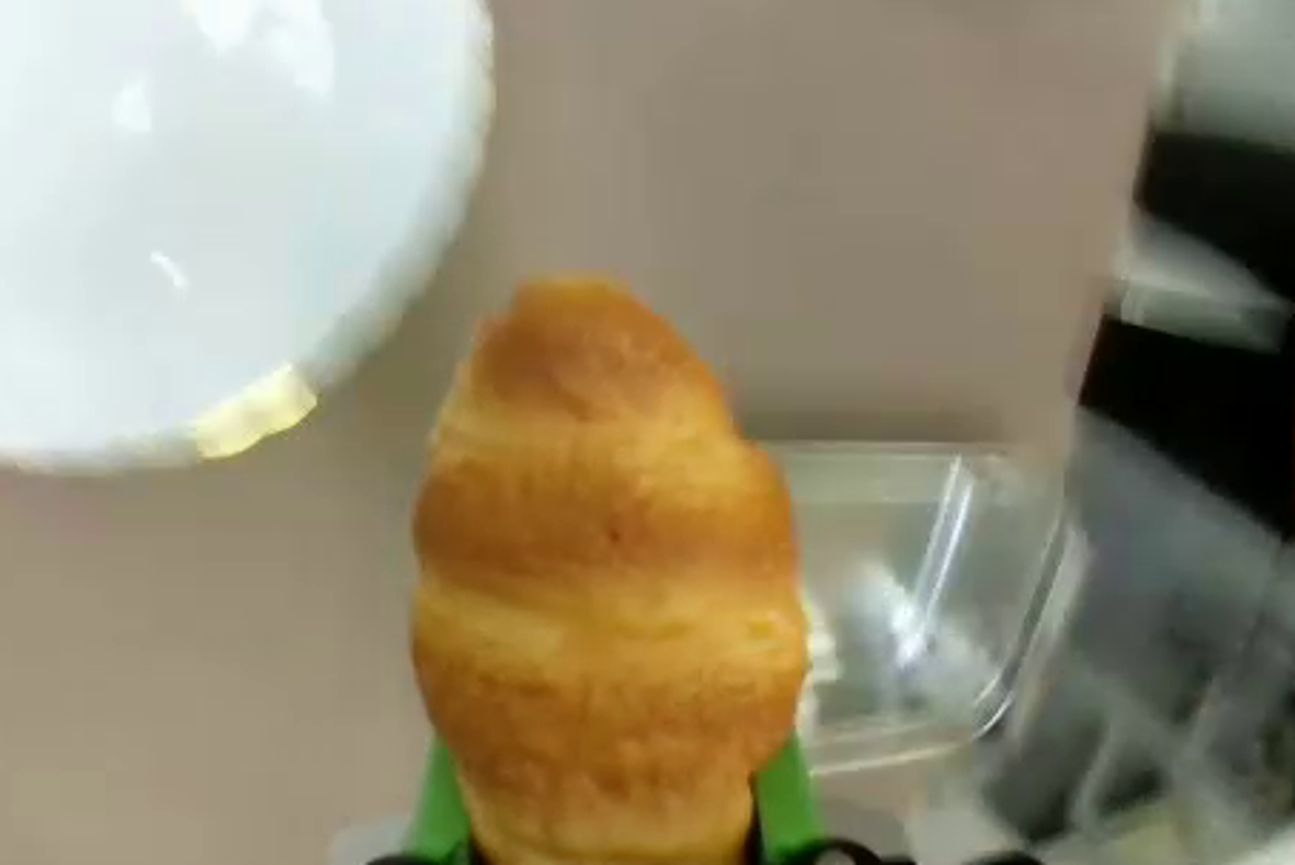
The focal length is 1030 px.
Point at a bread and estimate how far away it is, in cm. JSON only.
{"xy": [608, 606], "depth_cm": 10.4}
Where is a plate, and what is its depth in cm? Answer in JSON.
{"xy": [89, 78], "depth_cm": 24.3}
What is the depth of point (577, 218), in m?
0.314
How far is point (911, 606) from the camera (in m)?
0.436
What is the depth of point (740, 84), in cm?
31.2
